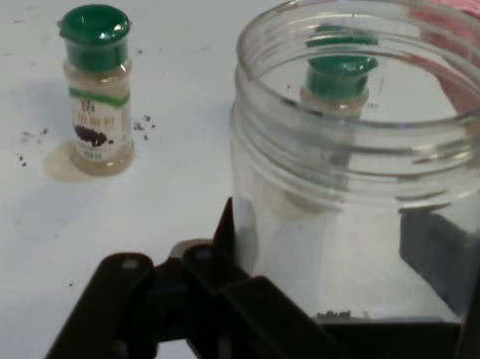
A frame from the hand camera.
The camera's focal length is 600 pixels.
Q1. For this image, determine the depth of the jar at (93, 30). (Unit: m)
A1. 0.317 metres

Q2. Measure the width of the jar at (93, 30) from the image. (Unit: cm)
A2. 3.3 centimetres

